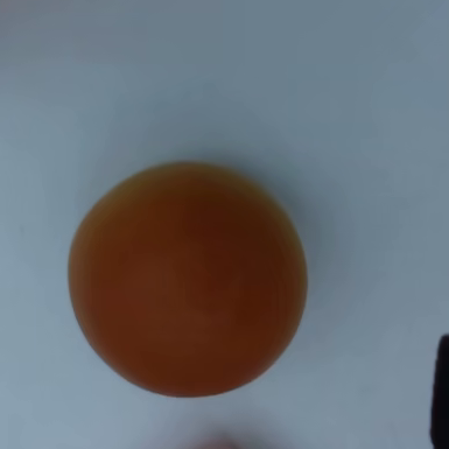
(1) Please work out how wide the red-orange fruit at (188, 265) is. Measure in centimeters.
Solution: 6.9 cm
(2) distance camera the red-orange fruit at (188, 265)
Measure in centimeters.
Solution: 19.3 cm
